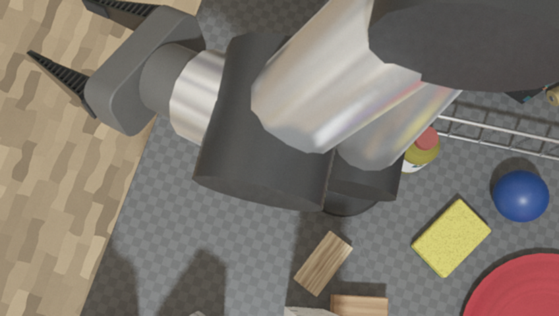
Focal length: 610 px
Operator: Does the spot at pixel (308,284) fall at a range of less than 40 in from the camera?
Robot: yep
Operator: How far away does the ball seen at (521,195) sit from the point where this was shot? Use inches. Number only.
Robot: 32.3
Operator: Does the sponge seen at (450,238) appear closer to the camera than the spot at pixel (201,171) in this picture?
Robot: nope
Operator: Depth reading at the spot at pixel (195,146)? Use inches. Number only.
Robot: 34.9
